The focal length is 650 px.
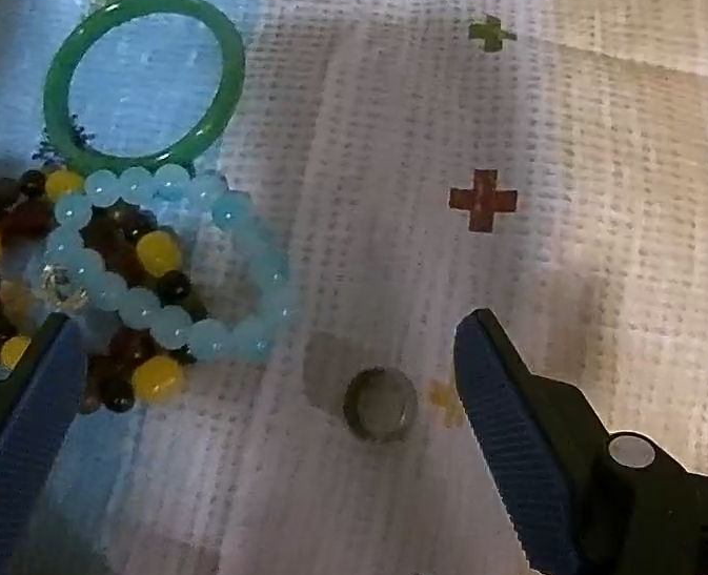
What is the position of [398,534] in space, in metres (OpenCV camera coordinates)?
(0.013, 0.066, 0.164)

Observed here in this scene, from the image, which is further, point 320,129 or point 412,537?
point 320,129

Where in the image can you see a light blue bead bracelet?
(178,264)

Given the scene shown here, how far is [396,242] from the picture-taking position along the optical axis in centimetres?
18.6

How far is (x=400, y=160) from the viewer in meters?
0.193

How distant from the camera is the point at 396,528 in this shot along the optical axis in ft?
0.541

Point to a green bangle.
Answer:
(143,86)

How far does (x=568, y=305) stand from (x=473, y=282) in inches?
1.13

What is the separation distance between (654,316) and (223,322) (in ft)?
0.413

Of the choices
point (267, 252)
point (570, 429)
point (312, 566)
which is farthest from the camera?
point (267, 252)

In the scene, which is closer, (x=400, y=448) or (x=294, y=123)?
(x=400, y=448)

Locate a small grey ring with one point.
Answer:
(379,401)

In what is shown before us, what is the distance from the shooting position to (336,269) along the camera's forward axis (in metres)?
0.184

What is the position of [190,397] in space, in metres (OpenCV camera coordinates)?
(-0.045, 0.032, 0.177)

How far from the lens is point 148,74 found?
20.6cm

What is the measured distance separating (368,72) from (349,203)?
0.152ft

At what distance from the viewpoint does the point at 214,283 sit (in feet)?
0.609

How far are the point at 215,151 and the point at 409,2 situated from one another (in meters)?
0.086

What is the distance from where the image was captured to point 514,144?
19.2 cm

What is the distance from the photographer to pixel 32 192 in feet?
0.626
